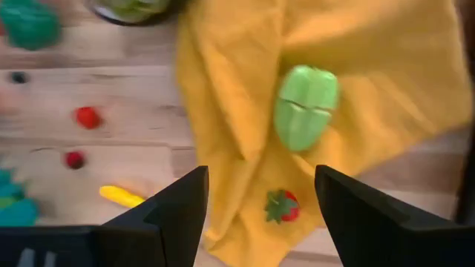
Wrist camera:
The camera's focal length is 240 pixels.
> The light-green pepper's position minus the fingertip position, in camera axes x right, y down, z forward, units of cm: what is it?
(4.8, -5.2, 10.8)
